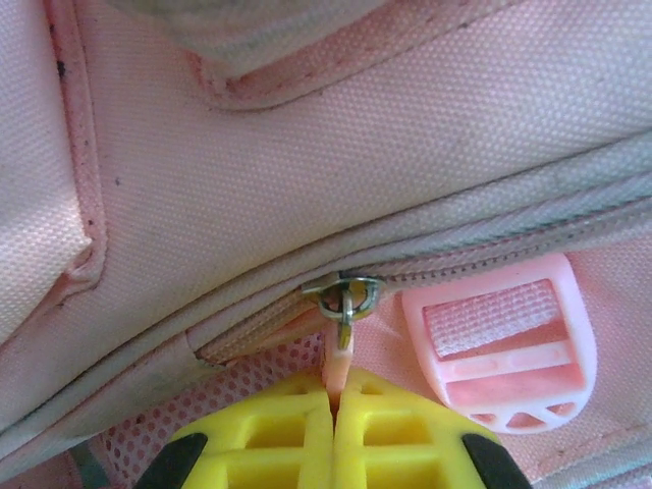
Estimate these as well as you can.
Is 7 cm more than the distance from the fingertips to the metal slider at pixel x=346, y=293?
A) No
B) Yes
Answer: B
